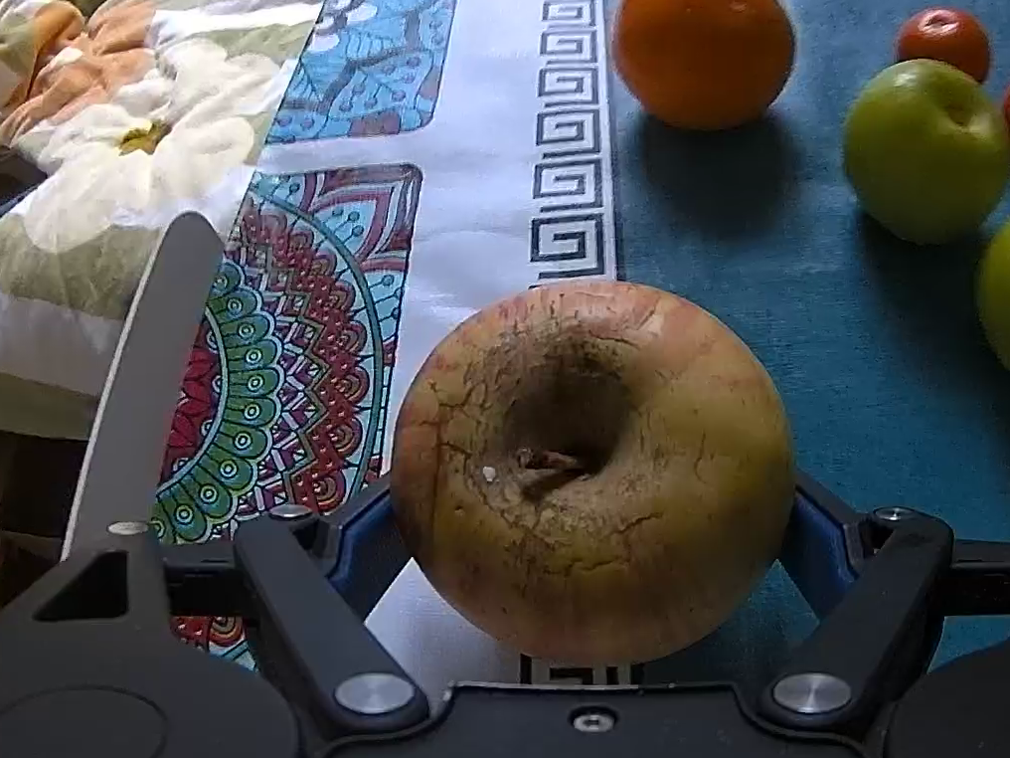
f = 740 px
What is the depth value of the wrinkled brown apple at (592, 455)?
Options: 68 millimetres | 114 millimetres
114 millimetres
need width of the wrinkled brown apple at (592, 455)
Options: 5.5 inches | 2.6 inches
2.6 inches
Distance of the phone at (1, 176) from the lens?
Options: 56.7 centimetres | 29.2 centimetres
56.7 centimetres
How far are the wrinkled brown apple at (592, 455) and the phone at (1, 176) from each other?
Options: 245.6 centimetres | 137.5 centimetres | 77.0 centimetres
77.0 centimetres
